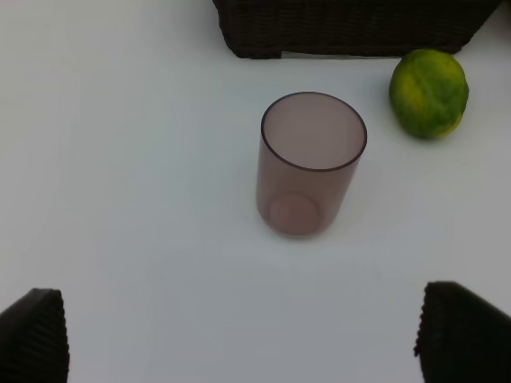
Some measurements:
From this camera angle, which side of the green fruit @ 427,88 should you avoid searching to find the mauve cup: left or right? Answer in JSON.
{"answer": "right"}
Nudge the mauve cup a little leftward in the picture: are the green fruit @ 427,88 and the mauve cup then closer together or further apart? Answer in JSON.
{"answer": "further apart"}
